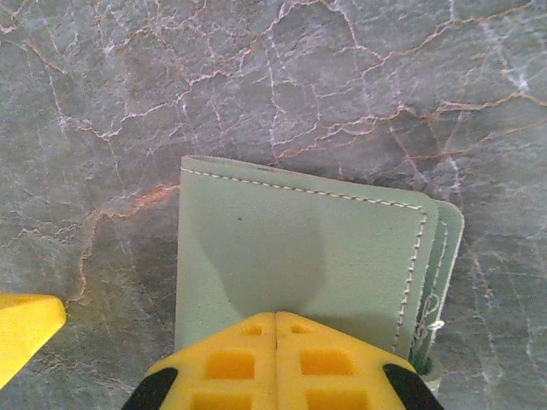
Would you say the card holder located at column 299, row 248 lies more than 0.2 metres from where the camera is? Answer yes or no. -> No.
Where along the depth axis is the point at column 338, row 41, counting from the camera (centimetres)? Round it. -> That's 9 centimetres.
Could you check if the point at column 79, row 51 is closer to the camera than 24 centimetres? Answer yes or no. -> Yes.
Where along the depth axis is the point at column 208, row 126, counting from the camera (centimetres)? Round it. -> 11 centimetres or so.
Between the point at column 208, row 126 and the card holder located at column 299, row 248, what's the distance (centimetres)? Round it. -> About 5 centimetres.
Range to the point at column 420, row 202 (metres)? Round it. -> I'd estimate 0.08 metres.
